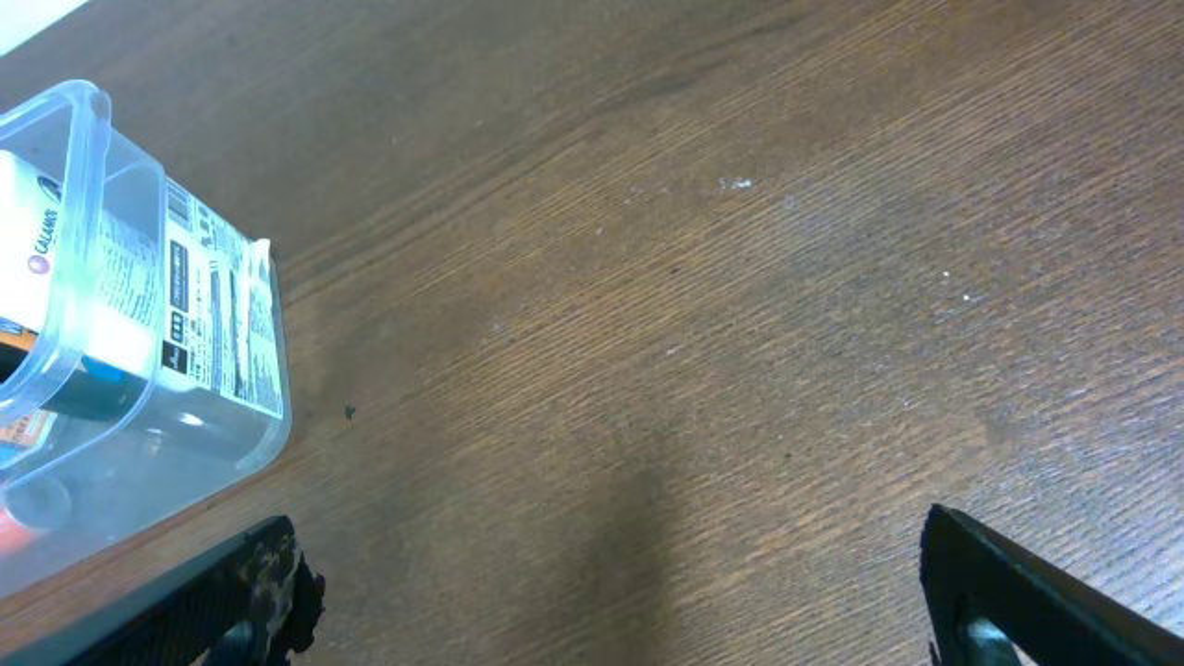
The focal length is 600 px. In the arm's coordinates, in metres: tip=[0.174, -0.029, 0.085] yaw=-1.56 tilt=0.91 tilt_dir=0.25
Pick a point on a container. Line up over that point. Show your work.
Container: at (145, 404)
Where the gripper would land: (681, 583)
Error right in the image ≈ -0.152 m
Error up in the image ≈ 0.049 m
Image right, in the arm's axes = (cos(yaw), sin(yaw)) = (cos(-1.56), sin(-1.56)) = (0.011, -1.000)
Image up, in the arm's axes = (-sin(yaw), cos(yaw)) = (1.000, 0.011)
Move = error right × image right + error up × image up = -0.152 × (0.011, -1.000) + 0.049 × (1.000, 0.011) = (0.047, 0.153) m
Goal = tip + move = (0.174, -0.029) + (0.047, 0.153) = (0.221, 0.124) m
Distance to move = √(0.047² + 0.153²) = 0.160 m
Already lined up (within 0.02 m)? 0.160 ≥ 0.02, so no
